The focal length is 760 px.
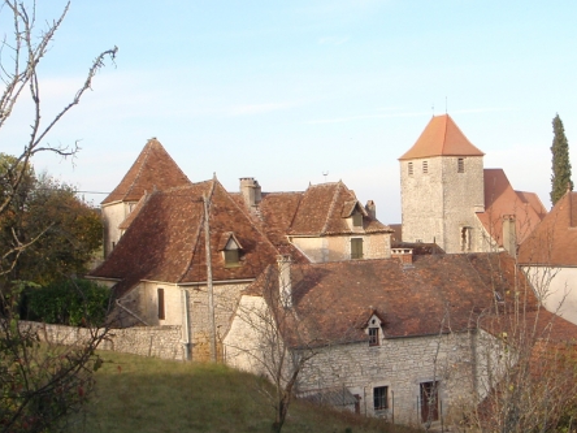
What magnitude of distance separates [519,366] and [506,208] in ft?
181

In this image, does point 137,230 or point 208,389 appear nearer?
point 208,389

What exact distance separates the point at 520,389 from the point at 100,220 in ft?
125

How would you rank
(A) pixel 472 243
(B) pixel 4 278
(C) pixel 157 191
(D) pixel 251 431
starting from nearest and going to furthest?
(B) pixel 4 278
(D) pixel 251 431
(C) pixel 157 191
(A) pixel 472 243

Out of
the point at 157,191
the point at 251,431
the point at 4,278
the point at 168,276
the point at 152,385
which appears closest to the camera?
the point at 4,278

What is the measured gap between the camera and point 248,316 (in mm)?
23987

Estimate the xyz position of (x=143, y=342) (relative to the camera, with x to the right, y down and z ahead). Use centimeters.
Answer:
(-489, 429, 2617)

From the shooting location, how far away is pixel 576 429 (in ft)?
49.1

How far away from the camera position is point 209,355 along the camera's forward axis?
27087 millimetres

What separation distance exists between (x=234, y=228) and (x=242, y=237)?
0.51 meters

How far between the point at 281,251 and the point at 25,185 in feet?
79.6

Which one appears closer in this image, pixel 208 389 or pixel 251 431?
pixel 251 431

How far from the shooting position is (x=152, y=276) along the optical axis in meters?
28.9

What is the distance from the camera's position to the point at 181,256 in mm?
28611

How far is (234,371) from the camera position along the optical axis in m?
24.2

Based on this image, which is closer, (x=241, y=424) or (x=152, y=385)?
(x=241, y=424)

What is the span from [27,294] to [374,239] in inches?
568

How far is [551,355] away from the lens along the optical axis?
13.5 m

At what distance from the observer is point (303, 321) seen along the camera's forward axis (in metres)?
22.5

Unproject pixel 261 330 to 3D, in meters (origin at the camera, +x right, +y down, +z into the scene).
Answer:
(-0.76, 3.27, 21.74)

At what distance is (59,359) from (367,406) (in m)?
17.7

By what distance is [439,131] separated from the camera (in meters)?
63.0

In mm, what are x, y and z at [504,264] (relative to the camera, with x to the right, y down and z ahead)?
(8505, 1880, 29334)
